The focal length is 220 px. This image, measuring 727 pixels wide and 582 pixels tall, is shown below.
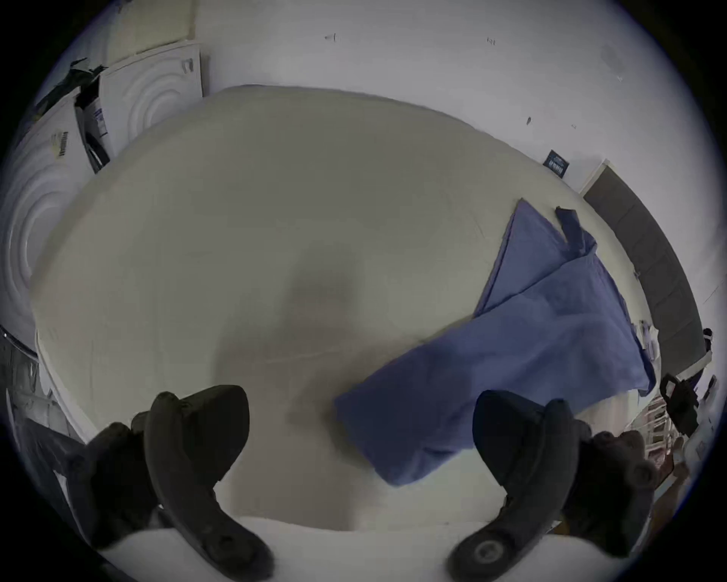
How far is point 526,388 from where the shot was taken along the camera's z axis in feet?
0.45

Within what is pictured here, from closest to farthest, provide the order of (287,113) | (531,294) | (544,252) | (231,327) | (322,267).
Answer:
(231,327), (322,267), (531,294), (544,252), (287,113)

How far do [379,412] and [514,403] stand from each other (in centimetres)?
7.9

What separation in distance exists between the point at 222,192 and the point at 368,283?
0.629ft

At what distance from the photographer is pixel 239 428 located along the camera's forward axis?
6.7cm

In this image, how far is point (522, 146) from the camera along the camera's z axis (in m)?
0.73

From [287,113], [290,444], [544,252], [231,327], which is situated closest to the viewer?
[290,444]

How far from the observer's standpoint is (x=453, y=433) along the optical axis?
11.4cm

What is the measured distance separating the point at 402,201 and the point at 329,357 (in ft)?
0.59

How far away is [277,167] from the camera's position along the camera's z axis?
222 mm

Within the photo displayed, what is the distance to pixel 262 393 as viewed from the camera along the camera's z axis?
0.365 ft

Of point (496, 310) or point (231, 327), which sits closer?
point (231, 327)

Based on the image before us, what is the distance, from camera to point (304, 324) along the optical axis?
0.452 ft

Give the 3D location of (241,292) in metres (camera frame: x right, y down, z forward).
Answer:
(-0.088, 0.000, 0.140)

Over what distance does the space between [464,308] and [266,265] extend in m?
0.16

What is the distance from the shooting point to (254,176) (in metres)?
0.21

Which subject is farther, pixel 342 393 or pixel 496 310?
pixel 496 310

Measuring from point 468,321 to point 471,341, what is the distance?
17 mm

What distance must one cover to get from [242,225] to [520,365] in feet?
0.91

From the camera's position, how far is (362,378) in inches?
5.02

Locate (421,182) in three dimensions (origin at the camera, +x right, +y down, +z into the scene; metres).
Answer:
(0.076, -0.147, 0.256)

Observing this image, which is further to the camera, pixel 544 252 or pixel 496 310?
pixel 544 252

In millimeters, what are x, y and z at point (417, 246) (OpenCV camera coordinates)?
(50, -42, 191)
